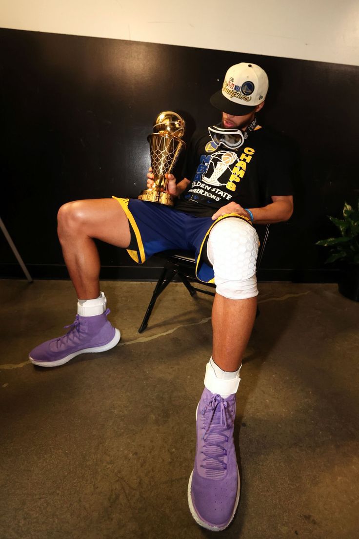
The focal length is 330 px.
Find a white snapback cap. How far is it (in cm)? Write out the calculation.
Location: (242, 89)
Endpoints: (219, 110), (263, 69)
Span in the image = √((263 - 219)² + (110 - 69)²) = 60 px
Physical span ≈ 22.4 cm
Depth = focal length · physical span / span in the image = 330 · 22.4 / 60 = 123.2 cm
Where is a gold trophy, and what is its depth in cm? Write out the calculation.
Location: (164, 155)
Endpoints: (155, 201), (170, 112)
Span in the image = √((170 - 155)² + (201 - 112)²) = 90 px
Physical span ≈ 34.5 cm
Depth = focal length · physical span / span in the image = 330 · 34.5 / 90 = 126.5 cm
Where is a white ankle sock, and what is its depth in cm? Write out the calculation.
Location: (221, 380)
Endpoints: (206, 370), (237, 389)
Span in the image = √((237 - 206)² + (389 - 370)²) = 36 px
Physical span ≈ 10.5 cm
Depth = focal length · physical span / span in the image = 330 · 10.5 / 36 = 96.2 cm
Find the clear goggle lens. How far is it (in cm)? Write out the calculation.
Location: (227, 136)
Endpoints: (208, 131), (243, 141)
Span in the image = √((243 - 208)² + (141 - 131)²) = 36 px
Physical span ≈ 14.6 cm
Depth = focal length · physical span / span in the image = 330 · 14.6 / 36 = 133.8 cm
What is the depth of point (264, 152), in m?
1.275
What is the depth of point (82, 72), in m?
1.711
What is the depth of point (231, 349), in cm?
92.6
